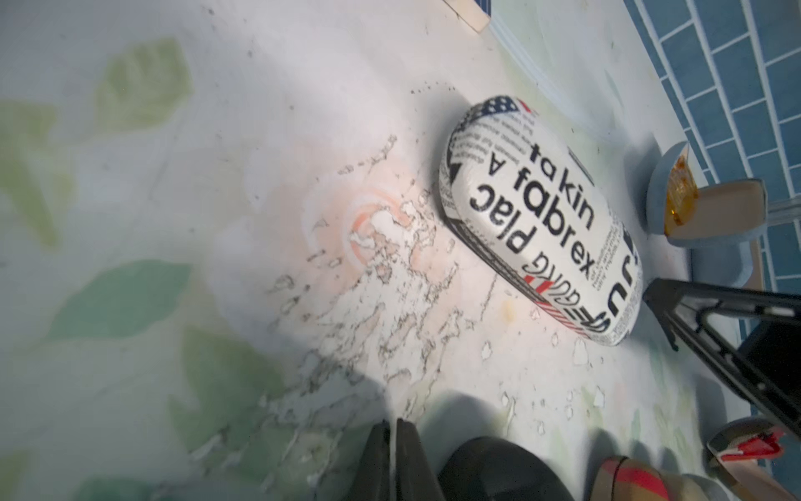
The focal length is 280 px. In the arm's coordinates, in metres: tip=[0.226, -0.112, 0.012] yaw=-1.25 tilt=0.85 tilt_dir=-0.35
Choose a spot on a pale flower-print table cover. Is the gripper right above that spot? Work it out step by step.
Pale flower-print table cover: at (248, 299)
Where the gripper would land: (384, 420)
Gap right in the image ≈ -0.045 m
Gap up in the image ≈ 0.038 m
Image right, in the arm's axes = (cos(yaw), sin(yaw)) = (cos(-1.25), sin(-1.25)) = (0.315, -0.949)
Image up, in the arm's axes = (-sin(yaw), cos(yaw)) = (0.949, 0.315)
Move = gap right × image right + gap up × image up = -0.045 × (0.315, -0.949) + 0.038 × (0.949, 0.315) = (0.022, 0.055) m
New position = tip + move = (0.226, -0.112) + (0.022, 0.055) = (0.248, -0.057) m
Distance to move = √(0.022² + 0.055²) = 0.059 m
Lined up (within 0.02 m)? 0.059 ≥ 0.02, so no
